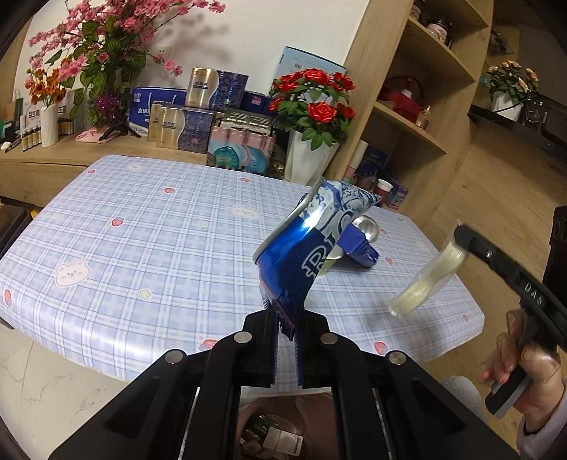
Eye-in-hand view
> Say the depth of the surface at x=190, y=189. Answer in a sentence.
Along the camera's viewing axis, the surface at x=190, y=189 is 19.6 inches out.
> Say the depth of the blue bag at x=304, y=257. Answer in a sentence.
Along the camera's viewing axis, the blue bag at x=304, y=257 is 3.1 inches out.
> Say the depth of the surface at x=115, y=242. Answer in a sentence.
Along the camera's viewing axis, the surface at x=115, y=242 is 11.7 inches out.
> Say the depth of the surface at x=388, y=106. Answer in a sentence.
Along the camera's viewing axis, the surface at x=388, y=106 is 23.9 inches out.
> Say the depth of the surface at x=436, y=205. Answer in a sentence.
Along the camera's viewing axis, the surface at x=436, y=205 is 33.1 inches out.
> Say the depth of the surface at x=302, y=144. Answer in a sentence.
Along the camera's viewing axis, the surface at x=302, y=144 is 26.7 inches out.
